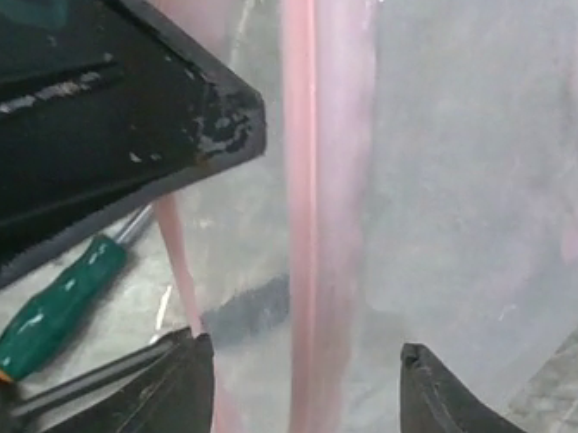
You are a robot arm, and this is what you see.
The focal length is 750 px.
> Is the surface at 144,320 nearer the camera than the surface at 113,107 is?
no
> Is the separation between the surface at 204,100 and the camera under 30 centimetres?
yes
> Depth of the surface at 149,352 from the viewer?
Approximately 38.2 centimetres.
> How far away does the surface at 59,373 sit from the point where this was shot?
Somewhere near 39.3 centimetres.
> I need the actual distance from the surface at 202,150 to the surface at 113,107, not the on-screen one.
About 2.1 centimetres, straight-line.
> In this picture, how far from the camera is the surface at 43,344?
About 38.0 centimetres.
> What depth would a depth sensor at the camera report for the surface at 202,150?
Somewhere near 14.1 centimetres.
